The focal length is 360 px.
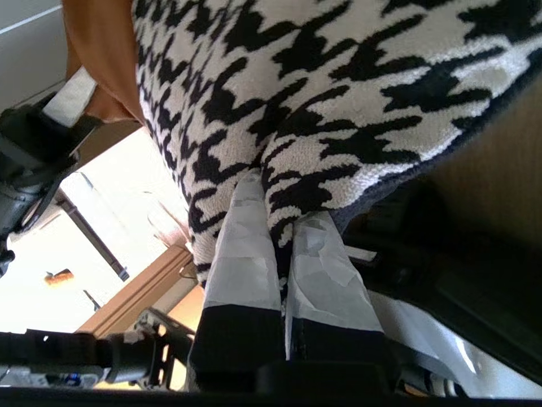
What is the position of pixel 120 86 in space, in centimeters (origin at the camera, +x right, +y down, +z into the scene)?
(-11.2, -8.6, 26.0)

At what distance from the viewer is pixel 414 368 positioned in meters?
0.48

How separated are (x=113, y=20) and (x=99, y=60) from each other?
3.2 cm

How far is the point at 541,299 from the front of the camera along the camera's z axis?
1.439 ft

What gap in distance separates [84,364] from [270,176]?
0.64 metres

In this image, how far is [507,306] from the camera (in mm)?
403

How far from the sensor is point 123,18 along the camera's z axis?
239 mm

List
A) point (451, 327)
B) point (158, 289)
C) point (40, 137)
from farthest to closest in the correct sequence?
point (158, 289) → point (451, 327) → point (40, 137)

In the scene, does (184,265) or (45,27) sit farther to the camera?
(184,265)

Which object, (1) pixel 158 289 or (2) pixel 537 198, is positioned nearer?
(2) pixel 537 198

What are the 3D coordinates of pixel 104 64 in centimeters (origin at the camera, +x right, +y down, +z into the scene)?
(-12.2, -10.2, 25.6)

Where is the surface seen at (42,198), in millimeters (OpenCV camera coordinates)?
(-234, -5, 351)

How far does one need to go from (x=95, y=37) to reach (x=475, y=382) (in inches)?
19.27

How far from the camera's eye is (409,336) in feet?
1.43

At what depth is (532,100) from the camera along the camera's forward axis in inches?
17.78

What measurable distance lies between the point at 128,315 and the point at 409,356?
4.153ft

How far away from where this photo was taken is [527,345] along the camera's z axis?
383mm

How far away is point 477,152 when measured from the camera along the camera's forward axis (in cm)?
53.3

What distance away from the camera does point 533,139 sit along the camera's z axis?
477mm

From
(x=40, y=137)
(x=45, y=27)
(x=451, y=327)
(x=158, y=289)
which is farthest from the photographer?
(x=158, y=289)

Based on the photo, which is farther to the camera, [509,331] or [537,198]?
[537,198]

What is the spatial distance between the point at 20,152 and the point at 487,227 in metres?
0.64

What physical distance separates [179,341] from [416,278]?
42.0cm
